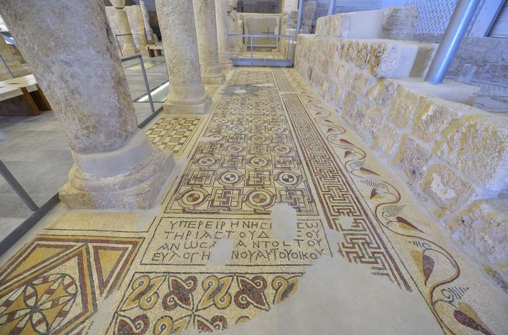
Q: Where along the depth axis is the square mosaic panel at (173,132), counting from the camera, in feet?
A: 10.9 feet
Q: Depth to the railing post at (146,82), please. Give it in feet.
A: 11.8 feet
